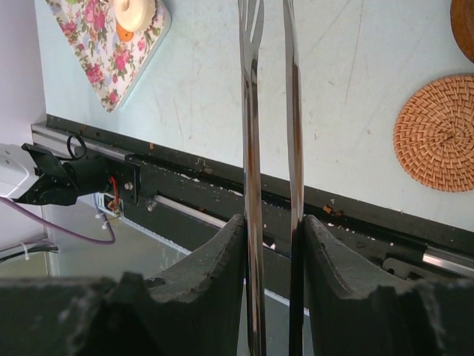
Prompt: I need to know whether the woven coaster near [459, 132] is less than 50 cm from the hand's fingertips.
Response: Yes.

